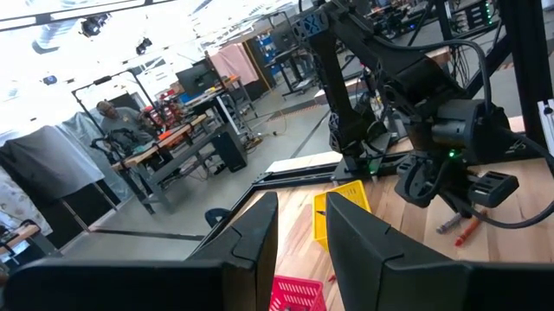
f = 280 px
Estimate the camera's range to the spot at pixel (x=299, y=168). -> Its depth is about 923 mm.
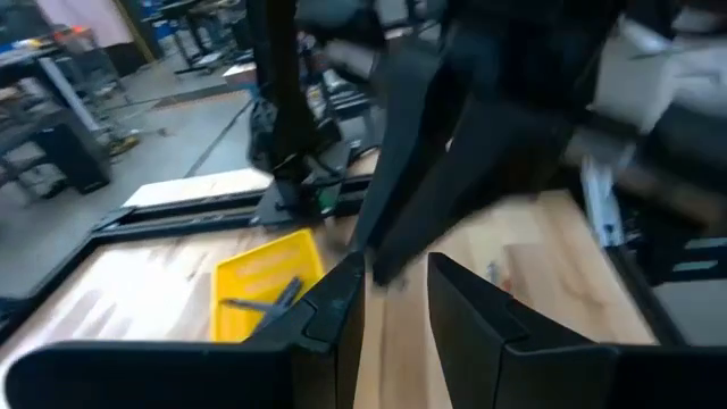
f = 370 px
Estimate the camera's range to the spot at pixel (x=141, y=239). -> Its depth is about 602 mm.
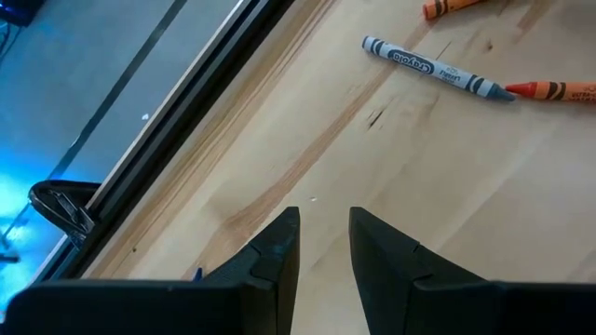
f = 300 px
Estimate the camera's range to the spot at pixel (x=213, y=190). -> Its depth is about 224 mm.
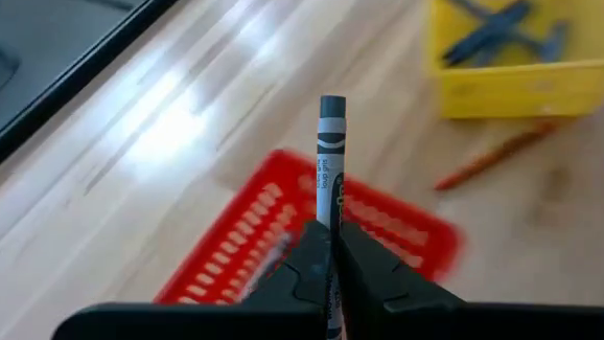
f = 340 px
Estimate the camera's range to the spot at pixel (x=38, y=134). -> Its depth is about 373 mm.
